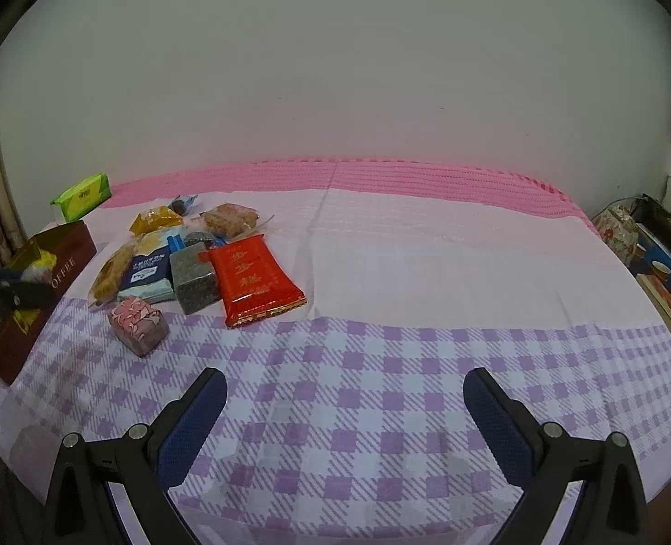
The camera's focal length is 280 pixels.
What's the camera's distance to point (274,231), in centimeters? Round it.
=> 30cm
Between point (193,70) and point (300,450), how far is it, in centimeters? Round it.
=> 59cm
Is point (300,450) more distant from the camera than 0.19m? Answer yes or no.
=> No
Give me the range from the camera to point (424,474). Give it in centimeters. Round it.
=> 11cm
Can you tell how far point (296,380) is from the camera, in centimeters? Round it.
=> 16cm
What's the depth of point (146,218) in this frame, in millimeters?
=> 276mm
